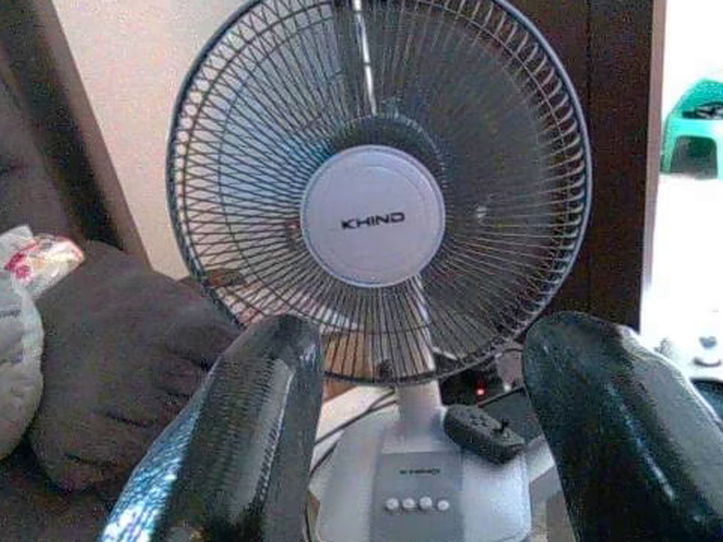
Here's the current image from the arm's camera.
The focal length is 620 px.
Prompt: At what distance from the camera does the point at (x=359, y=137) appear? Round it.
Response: Its depth is about 21 in.

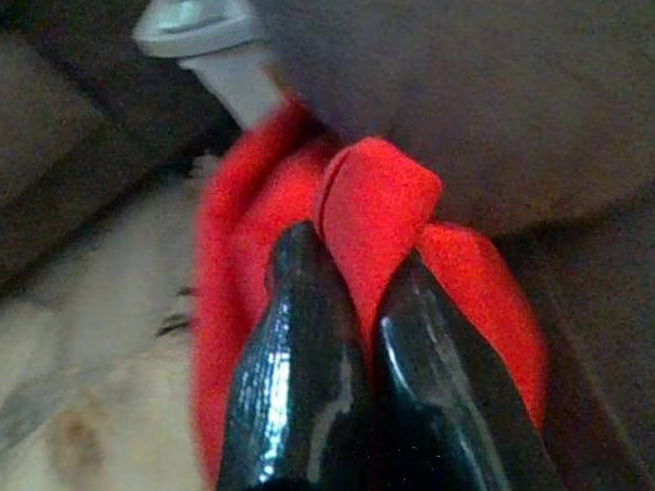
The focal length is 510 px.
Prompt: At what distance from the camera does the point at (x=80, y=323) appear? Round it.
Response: Its depth is about 38 in.

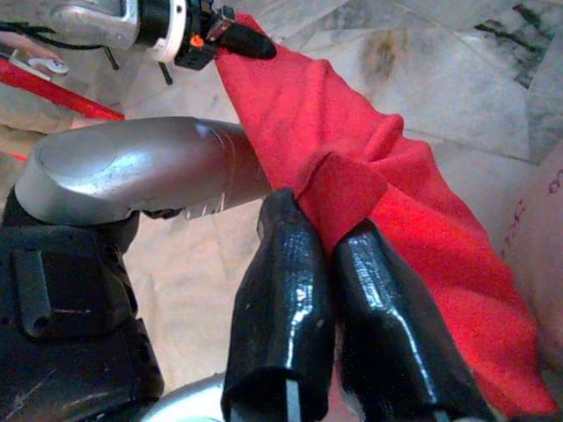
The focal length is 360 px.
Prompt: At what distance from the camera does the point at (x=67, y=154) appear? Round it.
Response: Its depth is about 10 in.

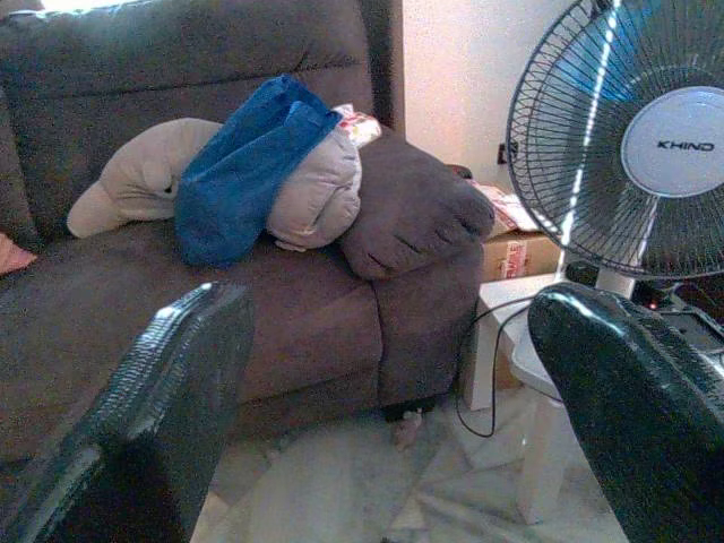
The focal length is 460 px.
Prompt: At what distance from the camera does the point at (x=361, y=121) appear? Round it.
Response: Its depth is about 44 in.

